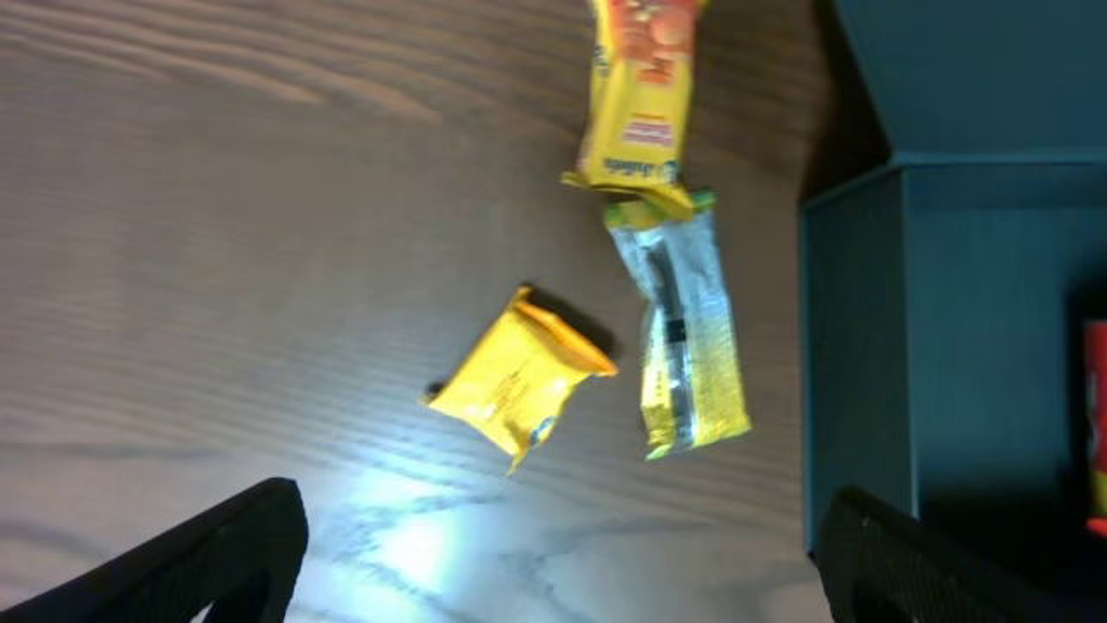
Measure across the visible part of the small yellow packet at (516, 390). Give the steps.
Physical size ≈ 6.4 cm
Edge pixels: (481, 432), (571, 327)
Apparent size = √((571 - 481)² + (432 - 327)²) = 138 px
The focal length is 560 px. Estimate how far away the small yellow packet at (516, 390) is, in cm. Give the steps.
Distance from the camera = focal length × physical size / apparent size = 560 × 6.4 / 138 = 26.0 cm
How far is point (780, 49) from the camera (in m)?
0.29
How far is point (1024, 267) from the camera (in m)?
0.29
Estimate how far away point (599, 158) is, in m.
0.26
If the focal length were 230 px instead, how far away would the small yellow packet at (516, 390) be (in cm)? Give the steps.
Distance from the camera = focal length × physical size / apparent size = 230 × 6.4 / 138 = 10.7 cm
